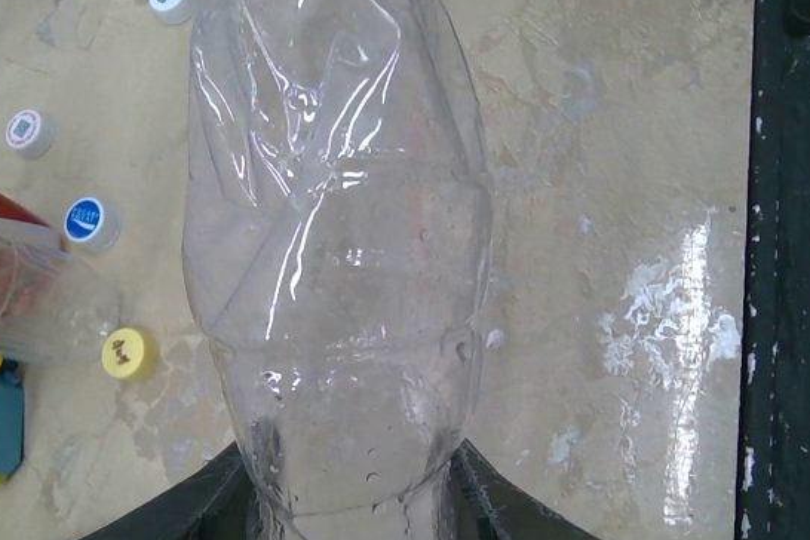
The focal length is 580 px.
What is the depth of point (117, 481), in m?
0.319
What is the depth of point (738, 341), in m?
0.253
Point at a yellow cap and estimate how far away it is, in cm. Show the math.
Location: (129, 355)
Endpoints: (103, 354), (157, 354)
Size in the image = 157 - 103 = 54 px
Physical size ≈ 3.1 cm
Distance = focal length × physical size / size in the image = 580 × 3.1 / 54 = 33.3 cm
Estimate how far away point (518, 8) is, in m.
0.316
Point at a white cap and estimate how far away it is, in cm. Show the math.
Location: (30, 132)
Endpoints: (9, 122), (51, 144)
Size in the image = √((51 - 9)² + (144 - 122)²) = 47 px
Physical size ≈ 3.3 cm
Distance = focal length × physical size / size in the image = 580 × 3.3 / 47 = 40.7 cm
